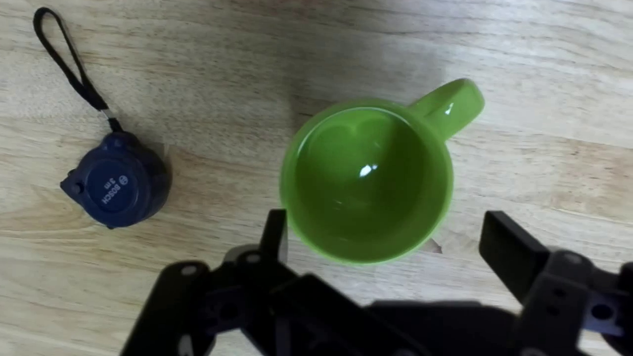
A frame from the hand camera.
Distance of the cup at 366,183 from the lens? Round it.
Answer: About 10 inches
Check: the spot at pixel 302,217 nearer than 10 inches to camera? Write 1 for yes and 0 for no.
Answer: 1
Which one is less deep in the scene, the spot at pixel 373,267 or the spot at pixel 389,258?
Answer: The spot at pixel 389,258
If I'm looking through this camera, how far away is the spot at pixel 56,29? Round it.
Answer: About 10 inches
